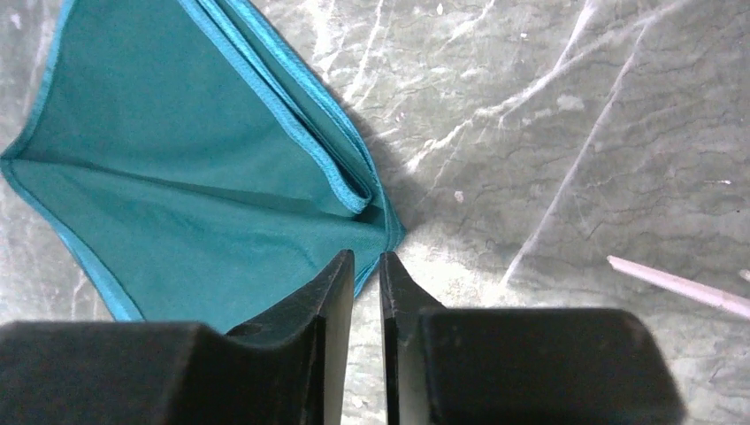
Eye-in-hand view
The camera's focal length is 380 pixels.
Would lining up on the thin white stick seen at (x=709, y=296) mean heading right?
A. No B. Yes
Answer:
B
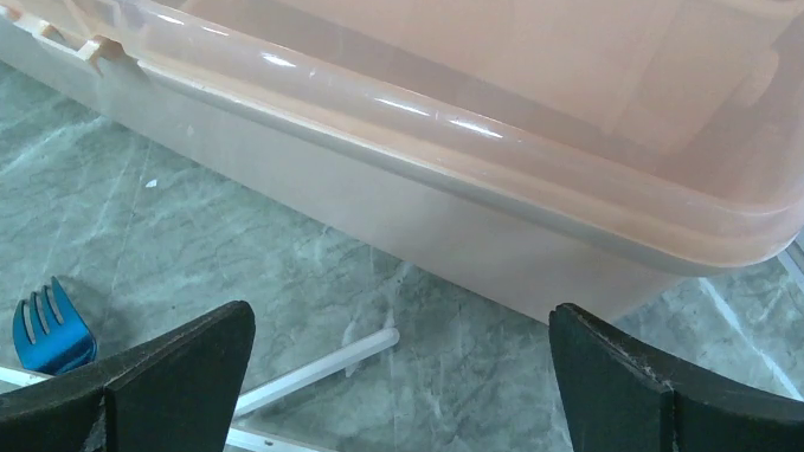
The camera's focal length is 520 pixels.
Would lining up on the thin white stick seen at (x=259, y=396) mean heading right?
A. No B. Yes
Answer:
A
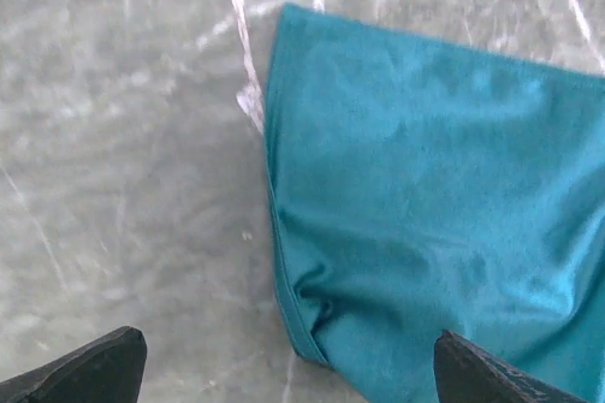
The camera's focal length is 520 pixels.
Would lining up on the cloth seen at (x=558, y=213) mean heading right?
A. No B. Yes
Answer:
B
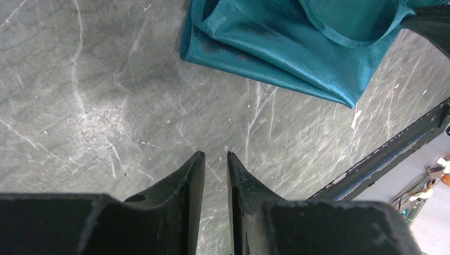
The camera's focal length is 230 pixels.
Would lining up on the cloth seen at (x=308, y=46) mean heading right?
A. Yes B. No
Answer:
A
